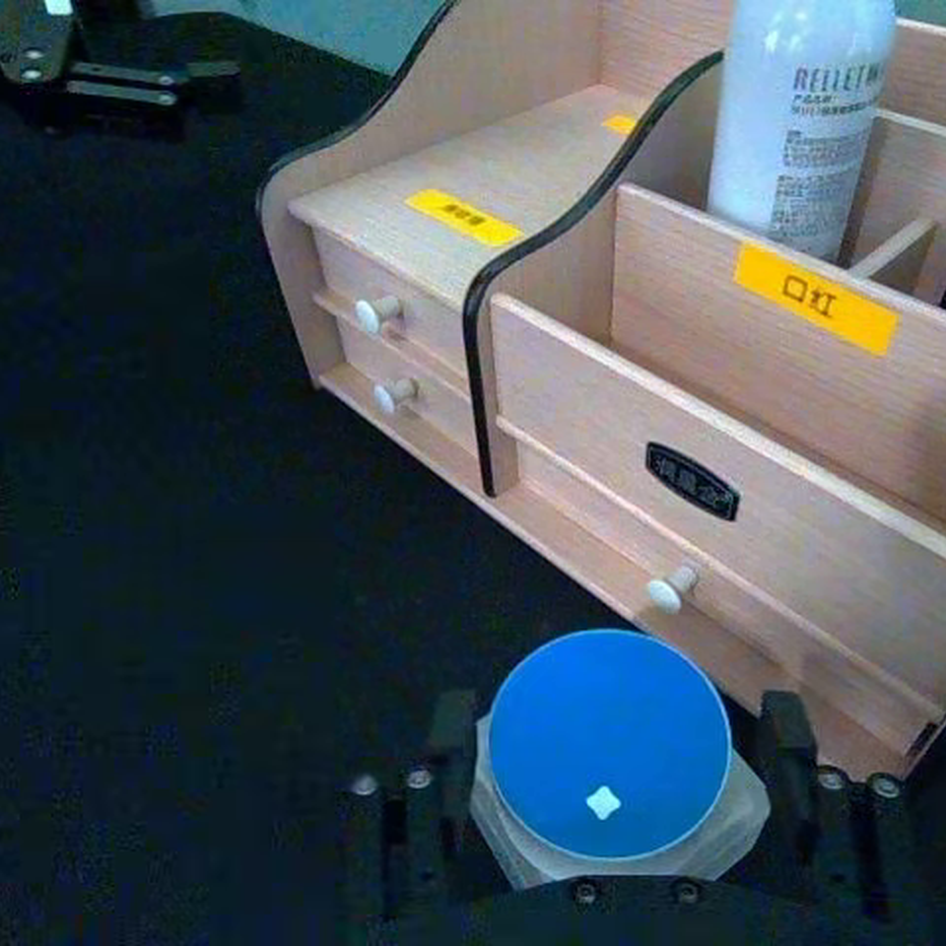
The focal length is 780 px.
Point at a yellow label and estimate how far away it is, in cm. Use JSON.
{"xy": [812, 296], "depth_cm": 21.5}
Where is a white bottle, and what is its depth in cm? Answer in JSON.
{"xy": [805, 69], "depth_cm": 19.8}
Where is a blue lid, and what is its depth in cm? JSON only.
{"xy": [611, 738], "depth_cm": 16.9}
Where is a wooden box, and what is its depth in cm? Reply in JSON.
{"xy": [619, 369], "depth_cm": 20.4}
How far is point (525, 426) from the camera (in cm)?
25.1
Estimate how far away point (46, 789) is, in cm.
21.7
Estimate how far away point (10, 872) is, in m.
0.202
